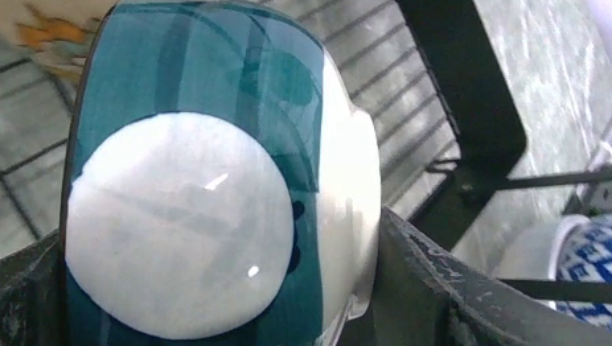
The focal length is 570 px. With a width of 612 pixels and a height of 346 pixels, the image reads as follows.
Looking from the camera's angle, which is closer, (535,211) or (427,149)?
(427,149)

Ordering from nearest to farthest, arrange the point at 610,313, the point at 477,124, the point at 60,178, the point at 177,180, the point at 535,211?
the point at 177,180 < the point at 60,178 < the point at 610,313 < the point at 477,124 < the point at 535,211

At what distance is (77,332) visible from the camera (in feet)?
0.331

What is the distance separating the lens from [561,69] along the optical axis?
598mm

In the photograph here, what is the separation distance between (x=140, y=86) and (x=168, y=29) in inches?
0.62

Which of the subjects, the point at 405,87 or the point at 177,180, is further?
the point at 405,87

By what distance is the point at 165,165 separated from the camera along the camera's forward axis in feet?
0.328

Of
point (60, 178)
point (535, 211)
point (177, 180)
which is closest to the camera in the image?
point (177, 180)

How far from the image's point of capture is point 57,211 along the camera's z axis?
23.7cm

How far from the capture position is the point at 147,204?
0.099 metres

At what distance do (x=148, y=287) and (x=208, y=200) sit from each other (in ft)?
0.061

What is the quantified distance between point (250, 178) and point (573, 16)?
64.4 cm

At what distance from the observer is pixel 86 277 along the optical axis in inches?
3.89

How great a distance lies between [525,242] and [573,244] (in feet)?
0.120

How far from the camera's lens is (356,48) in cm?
38.2

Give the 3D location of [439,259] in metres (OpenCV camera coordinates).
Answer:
(0.024, 0.016, 0.106)

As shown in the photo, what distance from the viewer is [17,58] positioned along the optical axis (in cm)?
23.1

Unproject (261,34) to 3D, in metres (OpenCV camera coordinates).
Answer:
(-0.009, -0.029, 0.117)

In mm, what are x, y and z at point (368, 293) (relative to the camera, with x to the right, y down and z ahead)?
(13, 26, 128)

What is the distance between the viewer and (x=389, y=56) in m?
0.405

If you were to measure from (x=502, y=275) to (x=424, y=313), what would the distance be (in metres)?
0.352

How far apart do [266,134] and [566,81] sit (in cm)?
57.6
